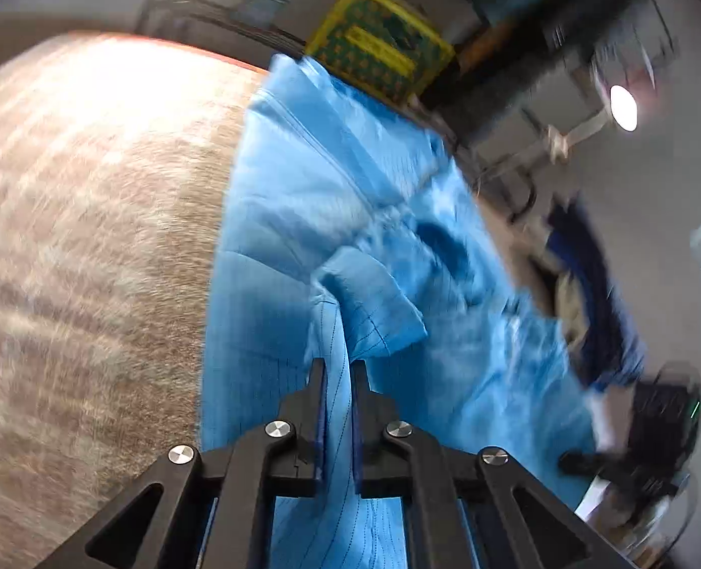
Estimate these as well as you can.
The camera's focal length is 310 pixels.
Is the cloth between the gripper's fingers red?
No, it's blue.
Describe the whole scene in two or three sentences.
A dark two-fingered gripper is pinching a piece of blue striped fabric that lies rumpled on a brownish surface. Behind it are a yellow-and-green patterned item, a lit lamp and some dark cloth. On the right is another dark device, partly blurred.
Which is closer to the camera if you compare the point at column 492, row 116 and the point at column 592, row 358? Answer in a sentence.
Pretty sure it's the point at column 592, row 358.
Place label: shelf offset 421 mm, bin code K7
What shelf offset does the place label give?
The label gives a shelf offset of 421 mm.
The point at column 396, row 149 is how far from the camera? No need to be exact. Tell me briefly.
Estimated at 31 centimetres.
Estimate, in the real 3D scene, the distance from the point at column 563, row 284 to the yellow-and-green patterned box at column 380, row 52. No need to be exact. Tell me briefly.
~72 centimetres
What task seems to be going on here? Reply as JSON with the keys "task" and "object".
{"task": "handling cloth, possibly folding or straightening it", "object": "blue striped fabric"}
Estimate the camera's range to the yellow-and-green patterned box at column 380, row 52. No need to be exact. Tell me briefly.
Depth: 66 centimetres.
